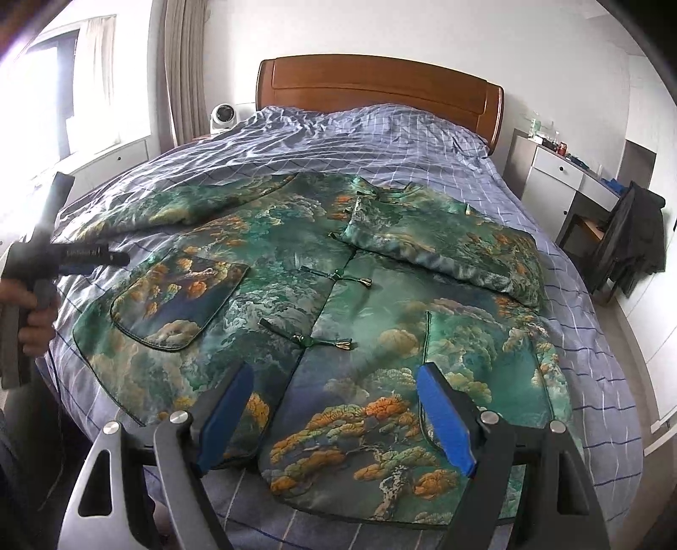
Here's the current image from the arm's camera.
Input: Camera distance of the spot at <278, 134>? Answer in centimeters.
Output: 114.2 cm
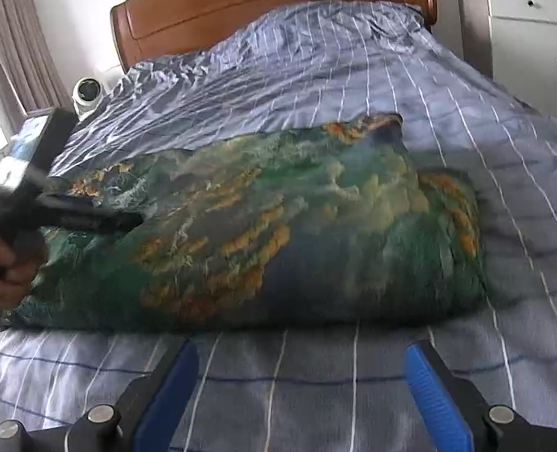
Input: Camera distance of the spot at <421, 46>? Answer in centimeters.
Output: 97.5 cm
